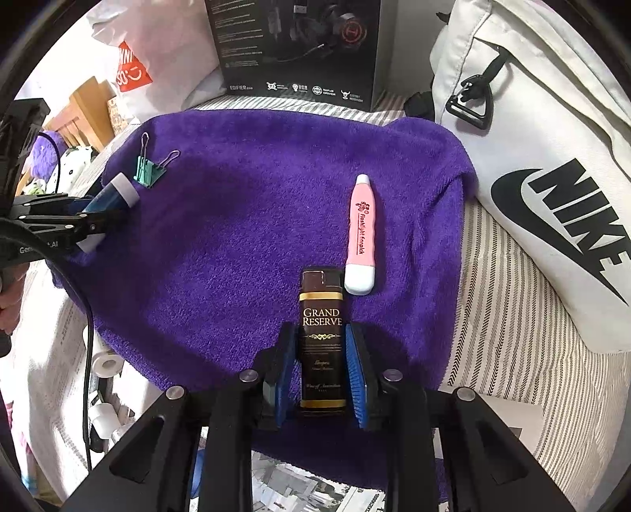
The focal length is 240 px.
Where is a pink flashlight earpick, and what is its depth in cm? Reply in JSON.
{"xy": [361, 232], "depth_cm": 13.9}
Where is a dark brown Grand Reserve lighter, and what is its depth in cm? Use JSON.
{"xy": [322, 339], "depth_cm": 11.5}
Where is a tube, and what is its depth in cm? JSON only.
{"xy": [118, 193], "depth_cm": 15.0}
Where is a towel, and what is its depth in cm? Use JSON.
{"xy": [256, 236], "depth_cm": 15.4}
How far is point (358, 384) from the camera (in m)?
0.078
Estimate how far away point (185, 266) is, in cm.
14.7
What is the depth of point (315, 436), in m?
0.094
